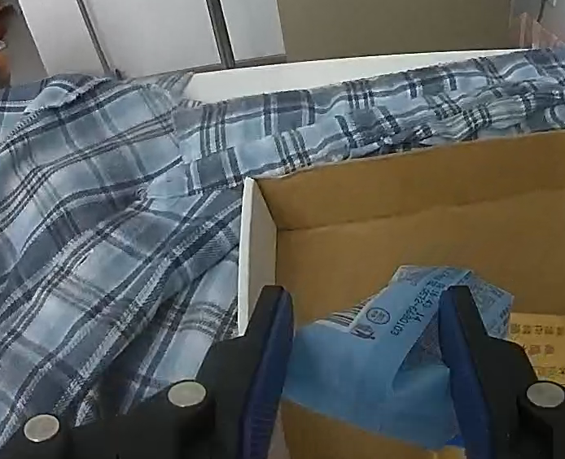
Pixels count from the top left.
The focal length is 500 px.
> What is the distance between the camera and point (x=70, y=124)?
Looking through the camera, point (x=70, y=124) is about 31.4 cm away.
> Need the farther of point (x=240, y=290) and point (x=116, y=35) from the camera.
For point (x=240, y=290) versus point (x=116, y=35), the deeper object is point (x=116, y=35).
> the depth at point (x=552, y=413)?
Seen from the camera, point (x=552, y=413) lies at a depth of 6.8 cm.
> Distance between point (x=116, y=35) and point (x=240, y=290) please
The 3D distance between point (x=116, y=35) and point (x=240, y=290) comes to 161.4 cm.
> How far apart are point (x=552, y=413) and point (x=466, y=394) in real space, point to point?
Measured point to point, point (x=552, y=413) and point (x=466, y=394) are 2.0 cm apart.
